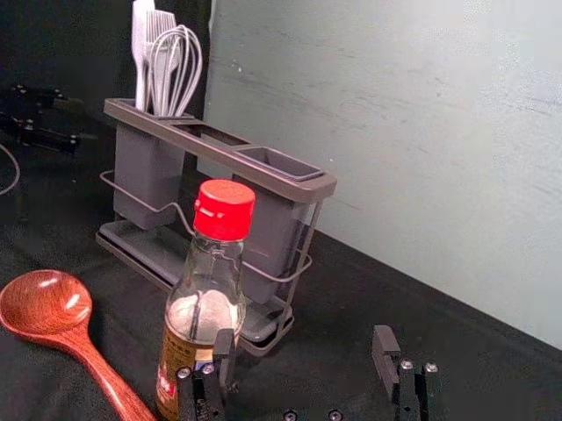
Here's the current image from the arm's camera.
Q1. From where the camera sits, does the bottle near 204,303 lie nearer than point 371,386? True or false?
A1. True

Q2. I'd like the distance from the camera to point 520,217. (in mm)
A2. 671 millimetres

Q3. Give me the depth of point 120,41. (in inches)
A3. 32.2 inches

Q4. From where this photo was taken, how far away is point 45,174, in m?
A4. 0.502 metres

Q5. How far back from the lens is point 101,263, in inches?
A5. 14.2 inches

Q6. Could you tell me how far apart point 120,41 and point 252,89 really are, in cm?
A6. 33.2 centimetres

